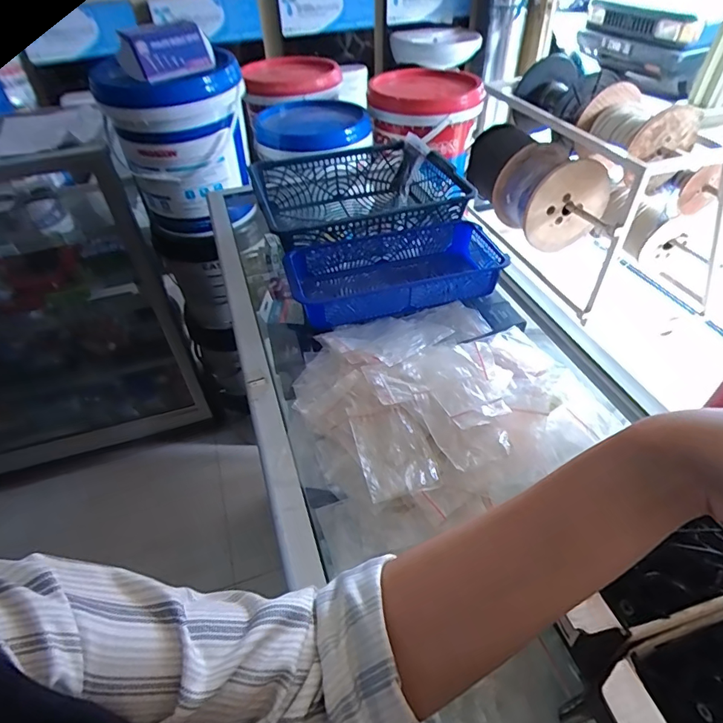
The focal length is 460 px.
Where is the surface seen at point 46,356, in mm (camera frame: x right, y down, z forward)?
(-1073, -17, 1556)

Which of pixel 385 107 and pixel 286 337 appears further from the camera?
pixel 385 107

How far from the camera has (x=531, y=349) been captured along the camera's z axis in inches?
19.65

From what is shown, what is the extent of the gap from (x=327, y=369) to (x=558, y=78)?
205.6cm

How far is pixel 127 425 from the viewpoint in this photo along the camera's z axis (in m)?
1.704

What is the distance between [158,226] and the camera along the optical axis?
1.129 meters

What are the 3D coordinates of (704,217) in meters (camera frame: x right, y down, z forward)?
(1.619, -0.680, 2.158)

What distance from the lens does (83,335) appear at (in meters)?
1.535

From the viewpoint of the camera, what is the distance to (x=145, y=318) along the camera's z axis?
1494mm

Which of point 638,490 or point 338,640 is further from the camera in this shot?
point 338,640

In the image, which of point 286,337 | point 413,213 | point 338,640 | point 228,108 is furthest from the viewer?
point 228,108

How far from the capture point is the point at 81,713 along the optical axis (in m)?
0.180

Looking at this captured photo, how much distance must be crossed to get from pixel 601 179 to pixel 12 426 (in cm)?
230.9

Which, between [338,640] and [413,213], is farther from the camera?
[413,213]

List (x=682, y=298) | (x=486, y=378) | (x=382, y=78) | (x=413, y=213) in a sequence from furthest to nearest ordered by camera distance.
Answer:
(x=682, y=298), (x=382, y=78), (x=413, y=213), (x=486, y=378)

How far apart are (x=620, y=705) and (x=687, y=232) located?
261.2cm

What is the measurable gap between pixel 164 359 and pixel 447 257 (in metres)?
1.258

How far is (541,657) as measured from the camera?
11.50 inches

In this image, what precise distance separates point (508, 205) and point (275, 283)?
1367 millimetres

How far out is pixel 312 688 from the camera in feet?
0.754

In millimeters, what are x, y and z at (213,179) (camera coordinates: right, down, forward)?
(-339, -417, 1045)

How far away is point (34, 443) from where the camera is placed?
166.7 cm

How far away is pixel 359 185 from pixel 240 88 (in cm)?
38.4
